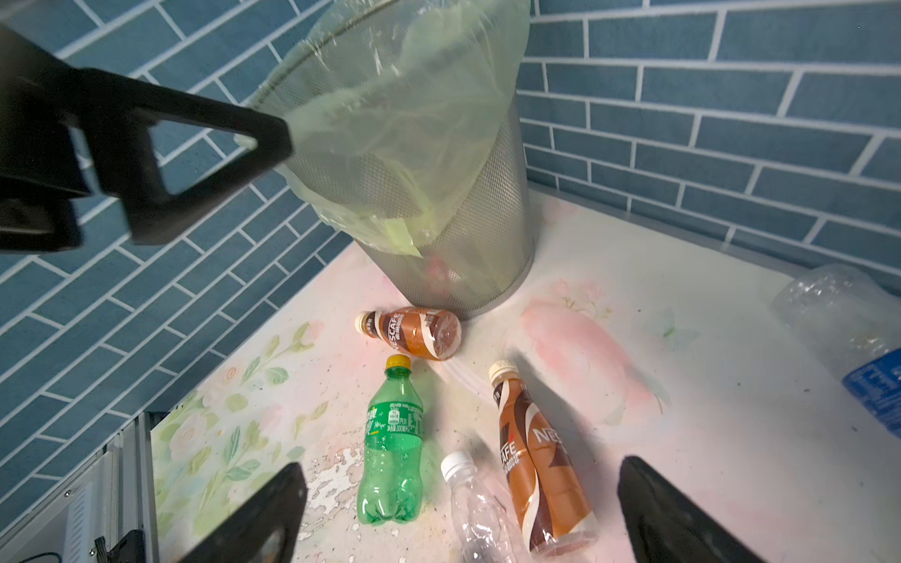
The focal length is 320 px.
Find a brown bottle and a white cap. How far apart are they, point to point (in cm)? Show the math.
Brown bottle: at (558, 524), depth ≈ 23.7 cm
White cap: at (458, 460), depth ≈ 31.2 cm
Offset in the image plane ≈ 7.5 cm
Depth offset = 31.2 - 23.7 = 7.5 cm
Straight-line distance = sqrt(offset in the image plane^2 + depth offset^2) = sqrt(7.5^2 + 7.5^2) = 10.6 cm
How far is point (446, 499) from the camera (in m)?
0.327
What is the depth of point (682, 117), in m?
0.337
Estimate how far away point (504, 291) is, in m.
0.423
